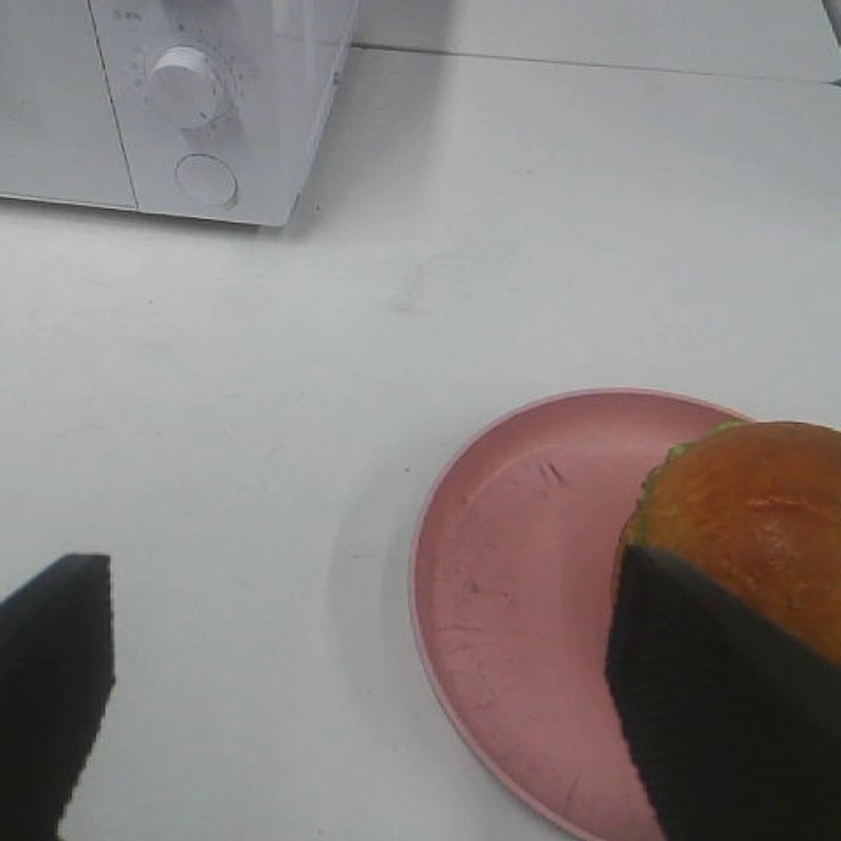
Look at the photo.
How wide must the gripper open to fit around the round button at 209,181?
That'd be about 3.5 cm.
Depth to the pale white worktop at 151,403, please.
About 45.4 cm.
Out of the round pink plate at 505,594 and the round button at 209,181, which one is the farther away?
I'd go with the round button.
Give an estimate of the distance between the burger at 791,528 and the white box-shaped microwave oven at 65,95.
approx 40.8 cm
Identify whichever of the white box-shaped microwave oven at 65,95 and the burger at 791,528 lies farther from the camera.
The white box-shaped microwave oven is deeper.
